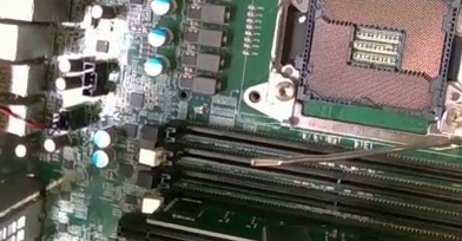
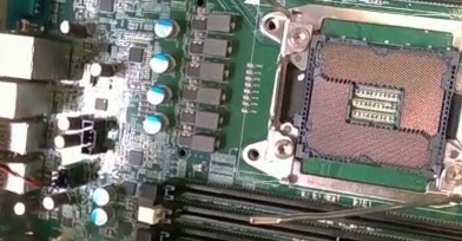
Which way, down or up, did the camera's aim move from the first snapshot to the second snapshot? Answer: Up.
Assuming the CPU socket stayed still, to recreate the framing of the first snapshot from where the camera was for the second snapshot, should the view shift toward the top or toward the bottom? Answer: Toward the bottom.
